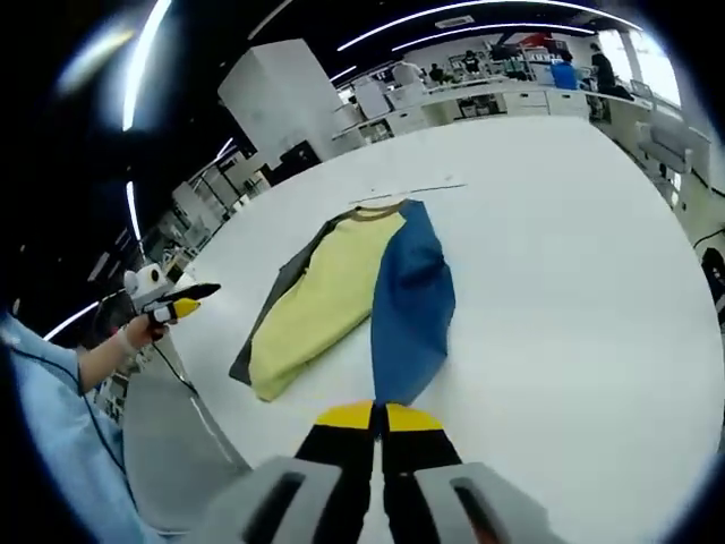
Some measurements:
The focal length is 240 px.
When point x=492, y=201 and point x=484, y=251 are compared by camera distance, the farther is point x=492, y=201.
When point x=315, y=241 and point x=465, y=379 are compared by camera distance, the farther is point x=315, y=241.
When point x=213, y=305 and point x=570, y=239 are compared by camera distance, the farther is point x=213, y=305.
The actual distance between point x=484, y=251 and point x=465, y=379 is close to 17.1cm.
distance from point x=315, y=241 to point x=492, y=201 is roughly 35.5cm
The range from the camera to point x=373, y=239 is 40.6cm.
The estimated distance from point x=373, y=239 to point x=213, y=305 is 53.4cm.
